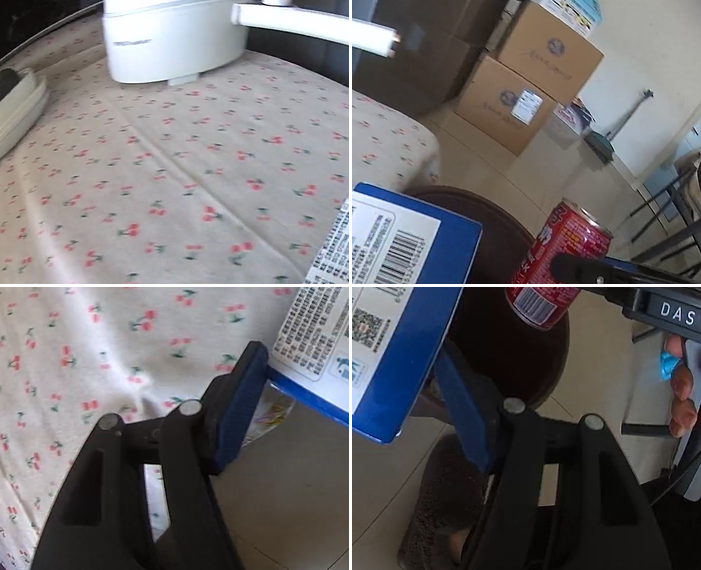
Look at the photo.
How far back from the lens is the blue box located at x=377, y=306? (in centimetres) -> 10.2 cm
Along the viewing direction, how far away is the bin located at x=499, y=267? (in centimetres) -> 37.0 cm
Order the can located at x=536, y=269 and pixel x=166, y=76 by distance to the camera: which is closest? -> the can located at x=536, y=269
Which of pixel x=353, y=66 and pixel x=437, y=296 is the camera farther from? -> pixel x=353, y=66
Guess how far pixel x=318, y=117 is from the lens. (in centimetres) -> 28.6 cm
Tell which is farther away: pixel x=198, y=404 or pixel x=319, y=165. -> pixel x=319, y=165
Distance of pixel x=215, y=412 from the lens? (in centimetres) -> 6.9 cm
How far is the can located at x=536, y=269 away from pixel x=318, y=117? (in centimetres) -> 25.8 cm
